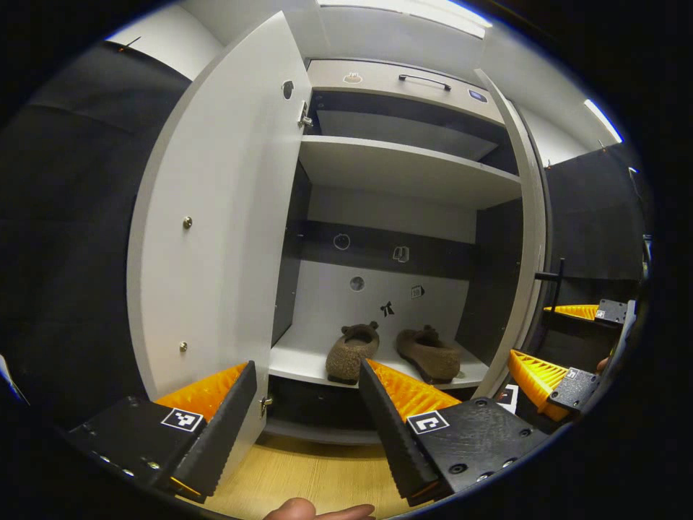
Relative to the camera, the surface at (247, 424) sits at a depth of 25.8 centimetres.
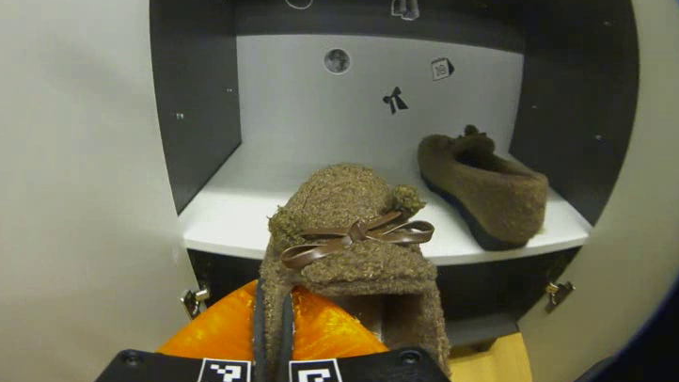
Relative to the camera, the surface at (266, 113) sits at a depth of 45.5 centimetres.
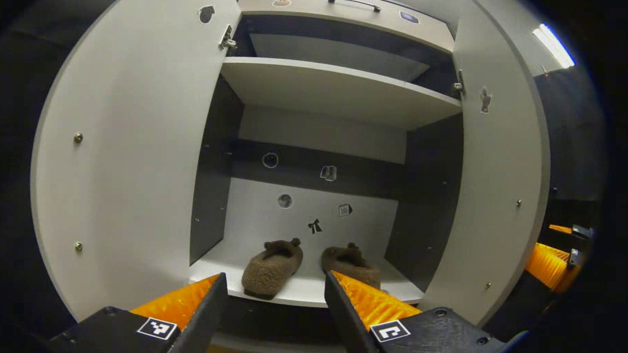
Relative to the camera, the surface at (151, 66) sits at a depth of 14.2 centimetres.
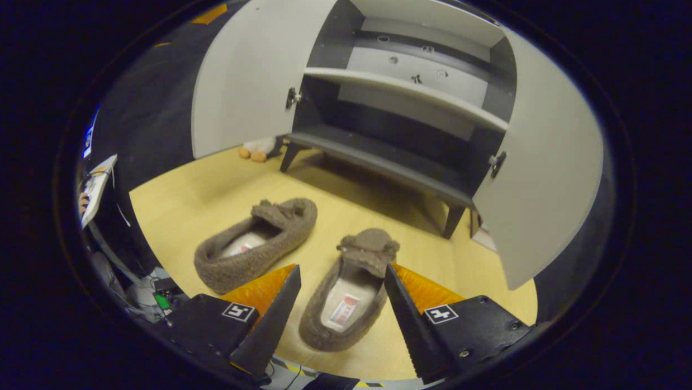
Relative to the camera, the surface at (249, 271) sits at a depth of 15.6 centimetres.
